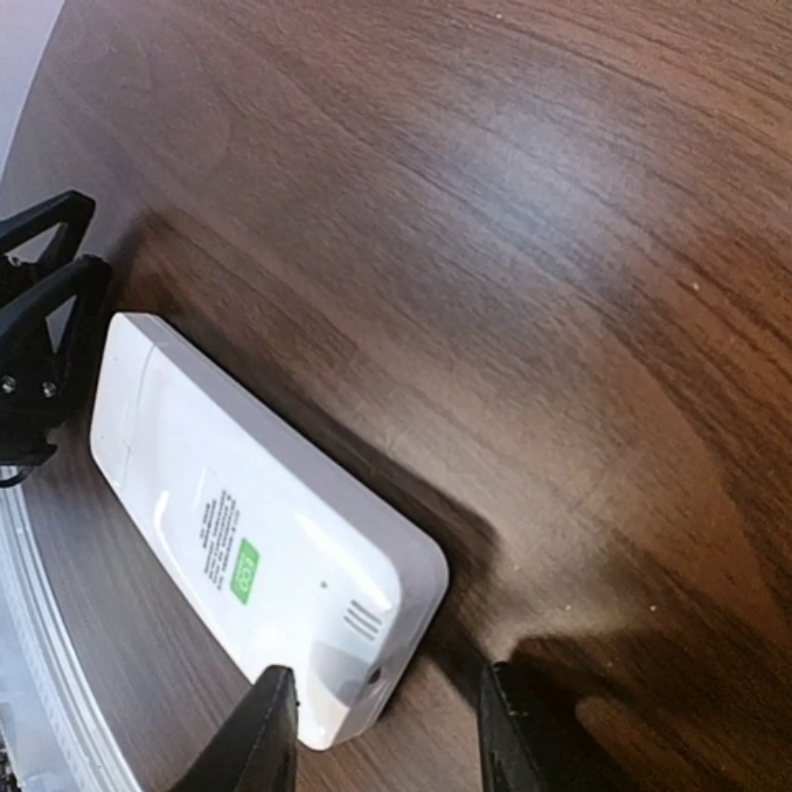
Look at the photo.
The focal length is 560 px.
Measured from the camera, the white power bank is 11 centimetres away.
